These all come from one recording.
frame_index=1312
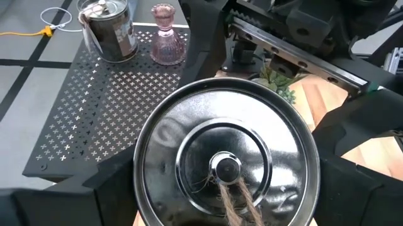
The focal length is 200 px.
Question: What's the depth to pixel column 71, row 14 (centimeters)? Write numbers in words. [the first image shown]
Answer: One hundred ninety-six centimetres.

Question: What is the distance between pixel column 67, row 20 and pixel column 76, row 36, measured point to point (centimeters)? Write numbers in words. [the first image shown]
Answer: Twenty-seven centimetres.

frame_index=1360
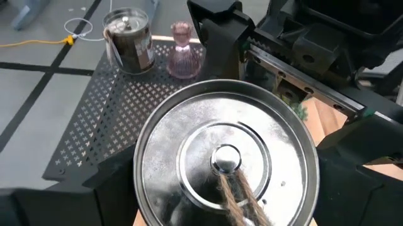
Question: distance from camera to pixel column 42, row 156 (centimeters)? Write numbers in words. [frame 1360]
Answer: One hundred twenty-eight centimetres.

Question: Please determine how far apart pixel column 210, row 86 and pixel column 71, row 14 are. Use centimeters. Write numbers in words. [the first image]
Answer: Two hundred forty-seven centimetres.

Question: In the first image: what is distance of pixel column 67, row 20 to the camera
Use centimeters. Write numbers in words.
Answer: One hundred ninety-one centimetres.

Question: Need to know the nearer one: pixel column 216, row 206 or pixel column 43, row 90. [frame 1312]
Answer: Pixel column 216, row 206.

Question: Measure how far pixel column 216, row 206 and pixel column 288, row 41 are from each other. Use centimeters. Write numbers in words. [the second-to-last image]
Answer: Eleven centimetres.

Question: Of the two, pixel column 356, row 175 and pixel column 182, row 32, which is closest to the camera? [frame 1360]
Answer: Pixel column 356, row 175.

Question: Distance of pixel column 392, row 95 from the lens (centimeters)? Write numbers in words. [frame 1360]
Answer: Fifty-six centimetres.

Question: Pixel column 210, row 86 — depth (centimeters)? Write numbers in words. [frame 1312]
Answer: Nine centimetres.

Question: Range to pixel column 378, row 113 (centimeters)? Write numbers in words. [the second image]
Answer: Ten centimetres.

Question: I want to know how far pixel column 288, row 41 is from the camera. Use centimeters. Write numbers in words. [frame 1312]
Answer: Thirteen centimetres.

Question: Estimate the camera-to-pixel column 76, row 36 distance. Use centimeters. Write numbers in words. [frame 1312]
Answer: One hundred eighty-one centimetres.

